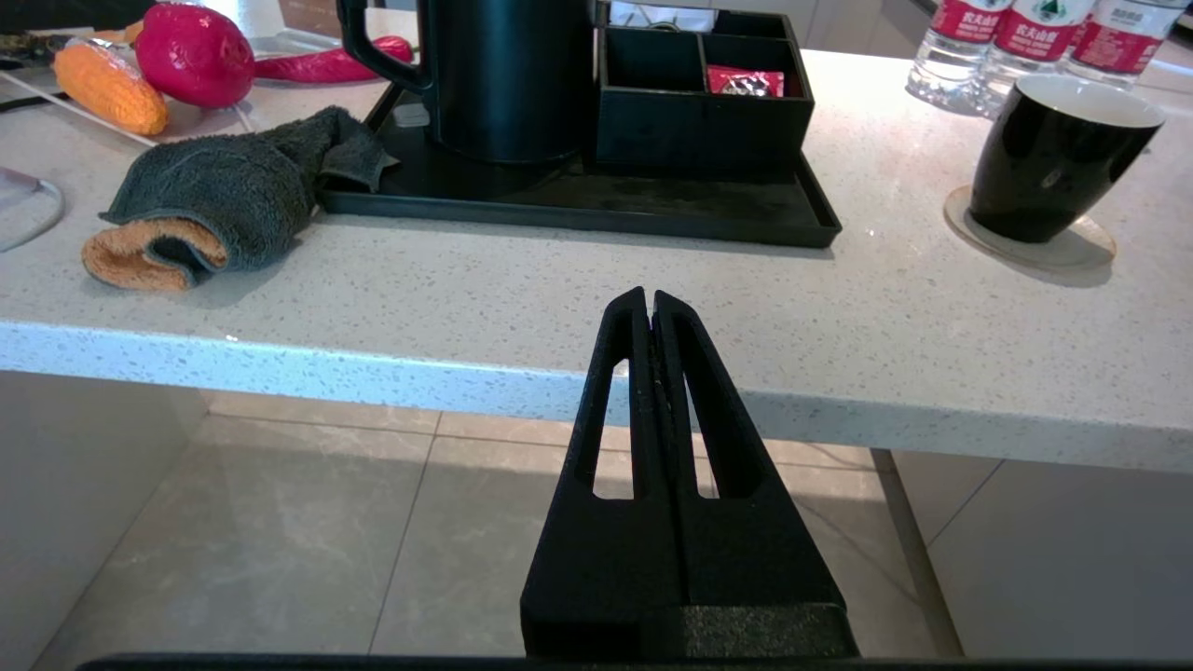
Longest side of the black cup at (1053, 154) — how long in cm? Format: JSON
Answer: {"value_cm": 12.2}
What's the 3D distance the matte black kettle at (509, 75) to the black cup at (1053, 154) in cm? Format: JSON
Answer: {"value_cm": 37.1}
Distance of the matte black kettle at (509, 75) from the lens in cm? Format: JSON
Answer: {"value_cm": 42.6}
I'm about to grab the black cup at (1053, 154). How wide is it in cm? Format: JSON
Answer: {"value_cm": 8.6}
